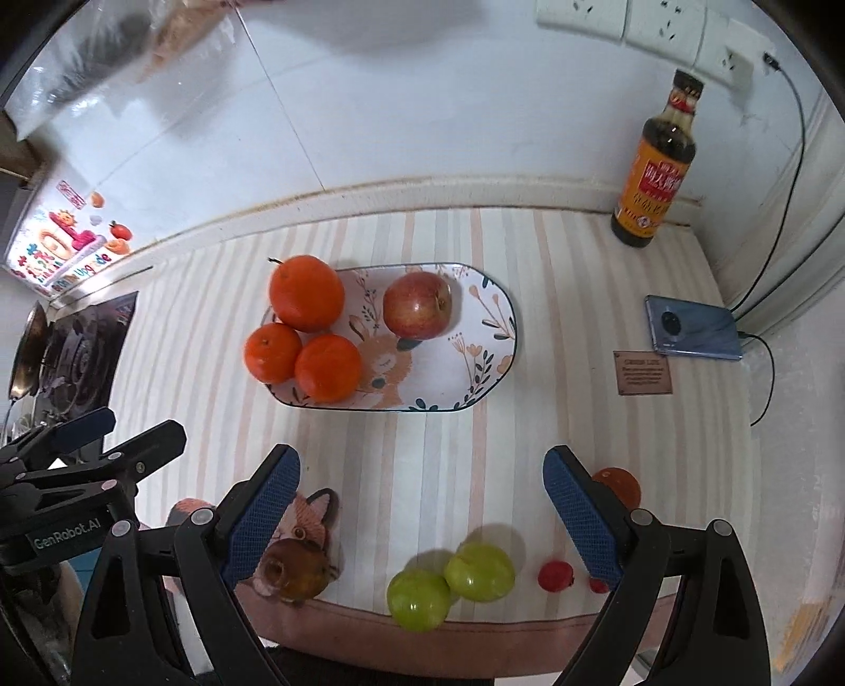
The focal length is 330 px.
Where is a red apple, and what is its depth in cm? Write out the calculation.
Location: (418, 305)
Edge pixels: (416, 271), (418, 341)
Apparent size = sqrt((418 - 416)^2 + (341 - 271)^2) = 70 px
Real size ≈ 6.4 cm
Distance from the camera = focal length * real size / apparent size = 330 * 6.4 / 70 = 30.2 cm
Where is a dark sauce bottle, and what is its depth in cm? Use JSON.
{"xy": [658, 163], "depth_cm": 22.6}
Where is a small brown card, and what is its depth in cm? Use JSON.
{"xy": [643, 373], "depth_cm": 29.4}
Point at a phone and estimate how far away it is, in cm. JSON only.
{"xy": [692, 327], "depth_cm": 29.4}
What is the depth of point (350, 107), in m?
0.271
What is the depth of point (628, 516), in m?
0.066
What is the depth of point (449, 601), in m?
0.221
